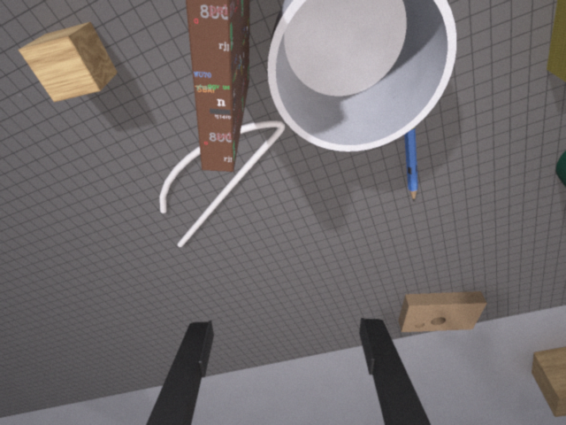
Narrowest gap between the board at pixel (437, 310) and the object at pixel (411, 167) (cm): 16.2
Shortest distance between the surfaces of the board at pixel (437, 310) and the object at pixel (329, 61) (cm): 27.7
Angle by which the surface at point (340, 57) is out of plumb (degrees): 90
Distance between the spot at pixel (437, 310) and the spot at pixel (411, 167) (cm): 22.5
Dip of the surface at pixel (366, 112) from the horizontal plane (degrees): 85
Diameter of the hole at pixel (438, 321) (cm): 1.9
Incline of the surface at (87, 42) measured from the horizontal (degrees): 90
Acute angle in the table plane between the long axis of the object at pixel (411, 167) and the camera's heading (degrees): 16
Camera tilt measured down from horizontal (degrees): 49
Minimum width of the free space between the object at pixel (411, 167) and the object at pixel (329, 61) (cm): 3.5
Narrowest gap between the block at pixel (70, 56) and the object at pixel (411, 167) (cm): 22.7
